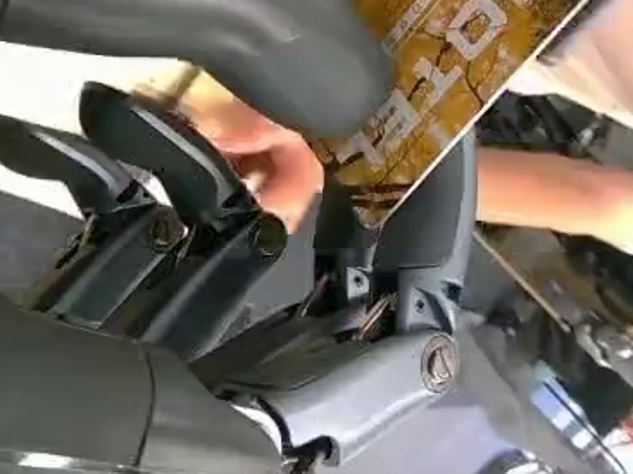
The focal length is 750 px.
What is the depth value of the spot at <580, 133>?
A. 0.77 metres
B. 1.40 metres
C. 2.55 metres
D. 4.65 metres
C
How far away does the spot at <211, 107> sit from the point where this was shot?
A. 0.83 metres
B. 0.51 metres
B
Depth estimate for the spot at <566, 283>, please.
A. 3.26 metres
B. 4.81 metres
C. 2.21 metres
C
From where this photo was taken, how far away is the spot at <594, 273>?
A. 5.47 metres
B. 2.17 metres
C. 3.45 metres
B
